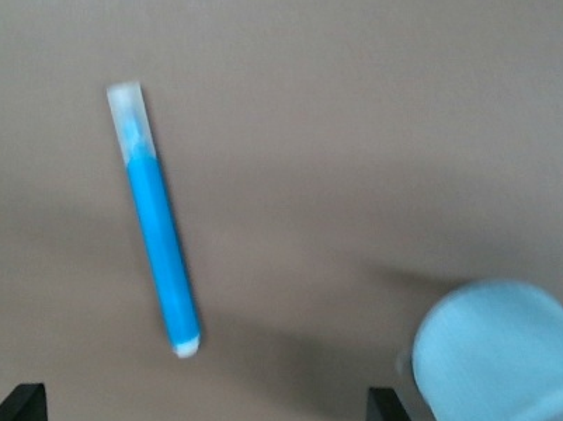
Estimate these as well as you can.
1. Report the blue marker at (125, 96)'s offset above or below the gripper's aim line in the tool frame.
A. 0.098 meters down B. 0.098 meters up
B
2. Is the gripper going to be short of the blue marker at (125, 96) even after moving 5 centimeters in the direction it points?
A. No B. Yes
B
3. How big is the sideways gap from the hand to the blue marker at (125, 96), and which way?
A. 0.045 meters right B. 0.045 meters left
B
